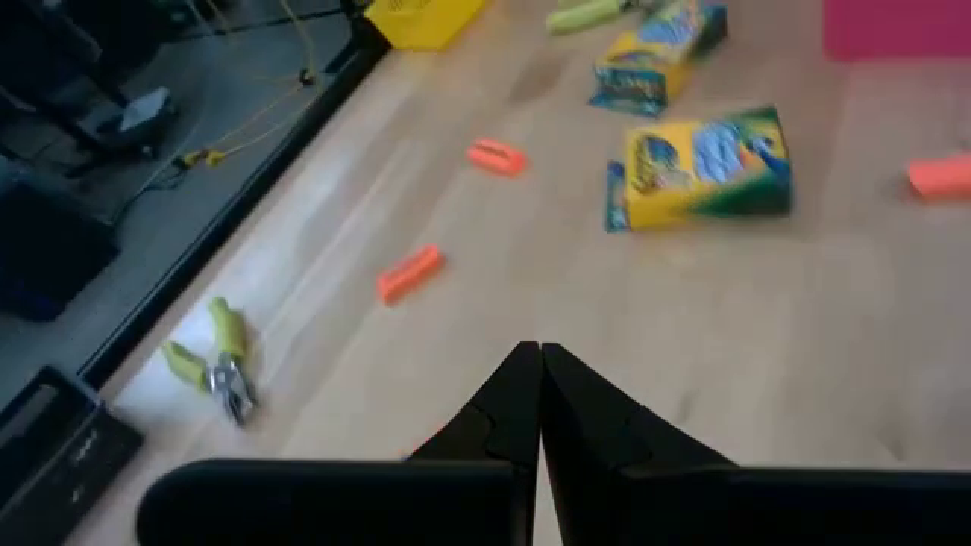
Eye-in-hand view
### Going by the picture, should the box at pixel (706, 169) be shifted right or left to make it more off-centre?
right

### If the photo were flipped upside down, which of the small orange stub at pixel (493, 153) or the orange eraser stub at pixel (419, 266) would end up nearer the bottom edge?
the small orange stub

